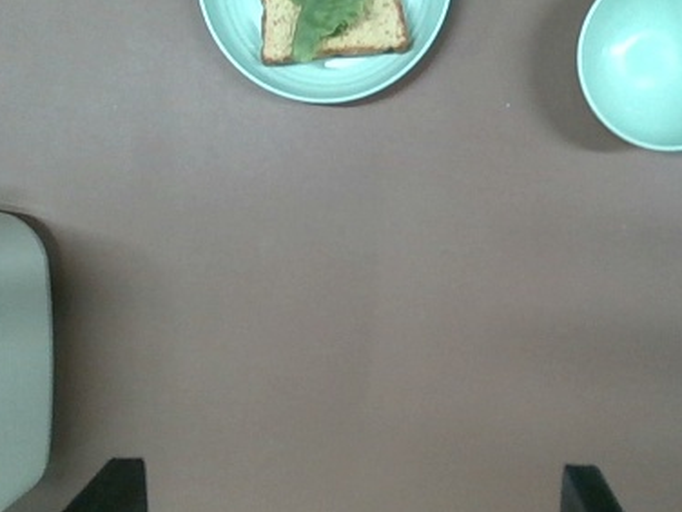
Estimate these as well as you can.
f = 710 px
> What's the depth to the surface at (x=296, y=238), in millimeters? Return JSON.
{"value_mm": 590}
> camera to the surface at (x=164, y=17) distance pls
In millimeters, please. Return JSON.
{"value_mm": 580}
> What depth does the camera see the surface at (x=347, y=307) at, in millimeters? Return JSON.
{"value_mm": 593}
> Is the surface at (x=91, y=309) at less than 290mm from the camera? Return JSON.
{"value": false}
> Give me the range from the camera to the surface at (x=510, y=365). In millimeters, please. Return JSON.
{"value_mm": 579}
